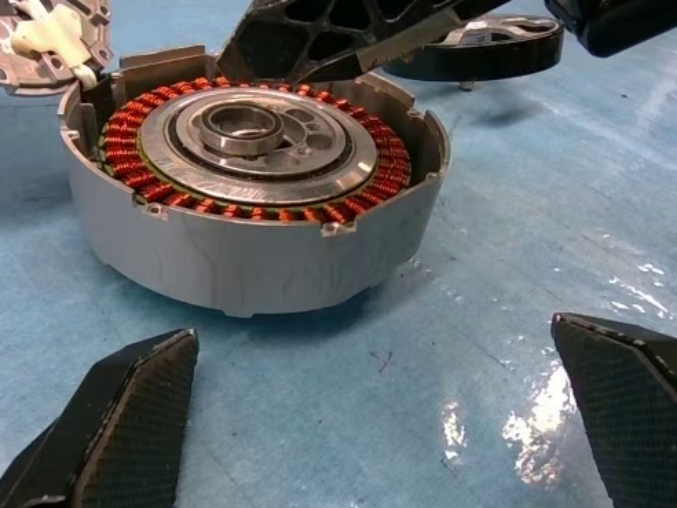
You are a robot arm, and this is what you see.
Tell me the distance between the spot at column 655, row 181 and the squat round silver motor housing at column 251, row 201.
7.5 in
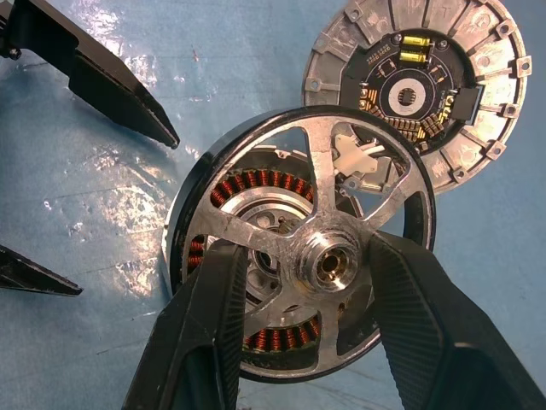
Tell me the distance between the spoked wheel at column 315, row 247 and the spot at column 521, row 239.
9.2 in
